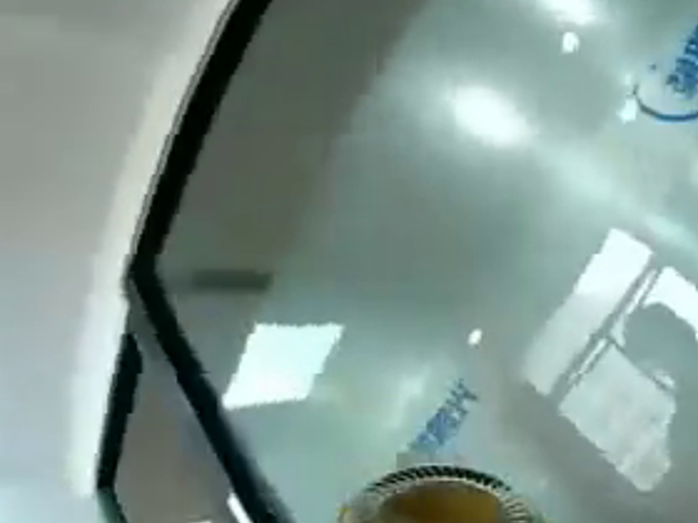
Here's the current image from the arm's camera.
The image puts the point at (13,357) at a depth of 1451 mm.
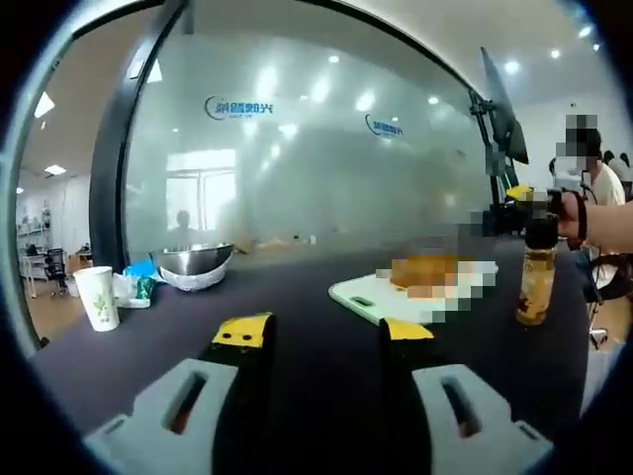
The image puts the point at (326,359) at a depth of 158 mm.
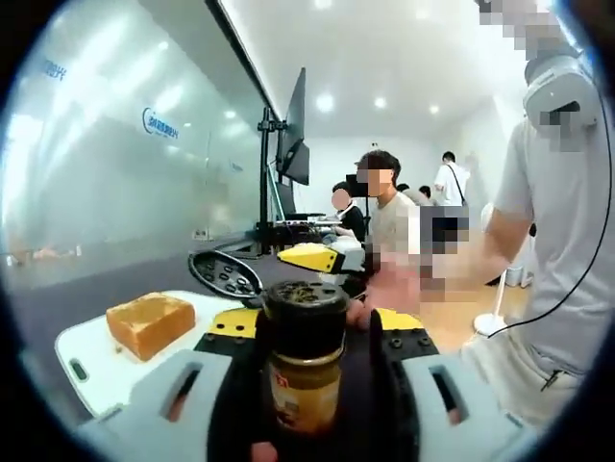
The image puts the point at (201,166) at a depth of 964 mm.
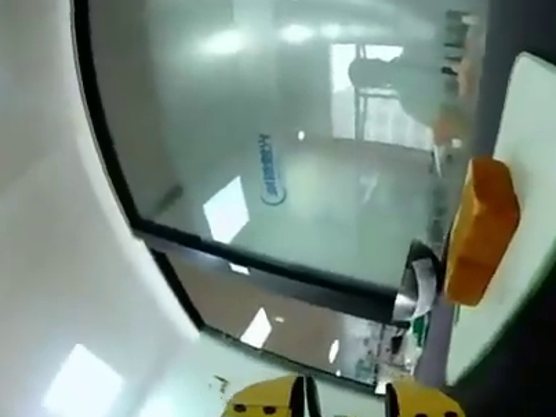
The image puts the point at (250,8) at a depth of 627 mm.
